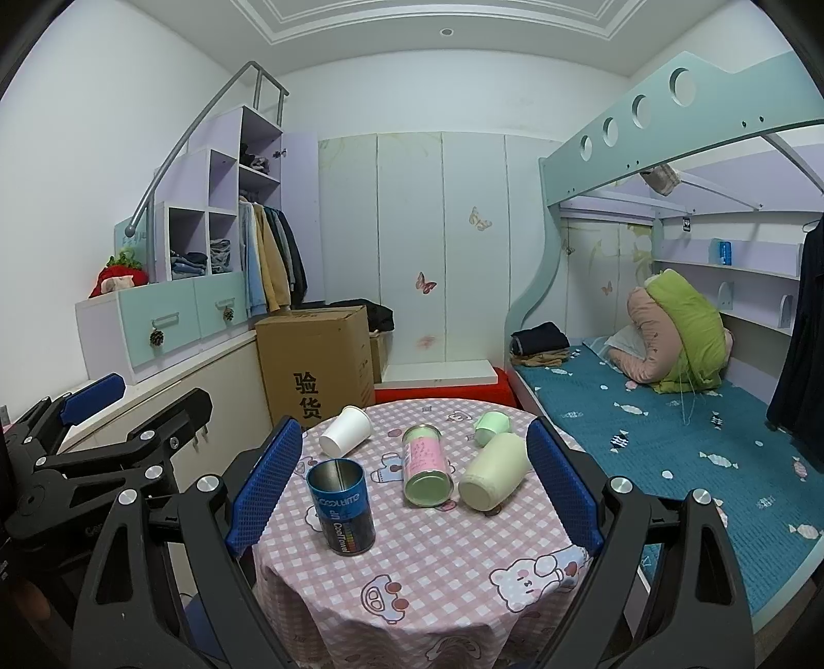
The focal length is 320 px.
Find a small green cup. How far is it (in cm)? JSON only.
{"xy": [493, 423], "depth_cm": 52.7}
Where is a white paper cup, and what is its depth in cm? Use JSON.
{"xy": [350, 428], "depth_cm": 54.5}
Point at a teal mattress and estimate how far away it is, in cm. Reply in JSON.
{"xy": [673, 446], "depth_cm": 77.0}
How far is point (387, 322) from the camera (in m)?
1.810
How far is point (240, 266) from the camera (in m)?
1.336
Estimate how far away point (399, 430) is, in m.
0.626
